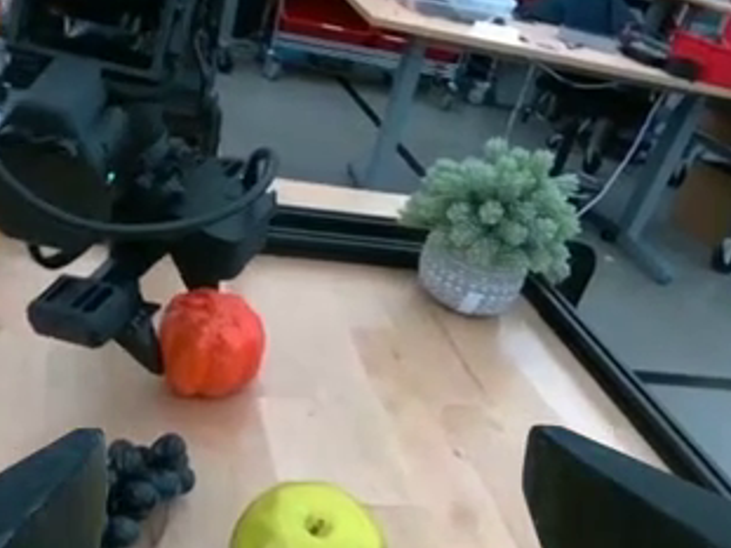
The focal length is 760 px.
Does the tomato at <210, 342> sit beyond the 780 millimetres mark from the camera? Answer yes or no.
No
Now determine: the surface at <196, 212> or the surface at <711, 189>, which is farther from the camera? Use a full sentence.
When the surface at <196, 212> and the surface at <711, 189> are compared by camera distance, the farther is the surface at <711, 189>.
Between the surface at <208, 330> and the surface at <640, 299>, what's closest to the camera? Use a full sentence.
In the depth comparison of the surface at <208, 330> and the surface at <640, 299>, the closer one is the surface at <208, 330>.
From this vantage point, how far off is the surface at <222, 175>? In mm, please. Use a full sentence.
From where the picture was taken, the surface at <222, 175> is about 428 millimetres away.
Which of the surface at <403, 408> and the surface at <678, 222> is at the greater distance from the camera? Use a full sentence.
Comparing the surface at <403, 408> with the surface at <678, 222>, the object at greater depth is the surface at <678, 222>.
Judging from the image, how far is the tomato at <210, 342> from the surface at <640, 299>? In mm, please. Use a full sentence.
Measured in 3D, the distance from the tomato at <210, 342> to the surface at <640, 299> is 2639 millimetres.
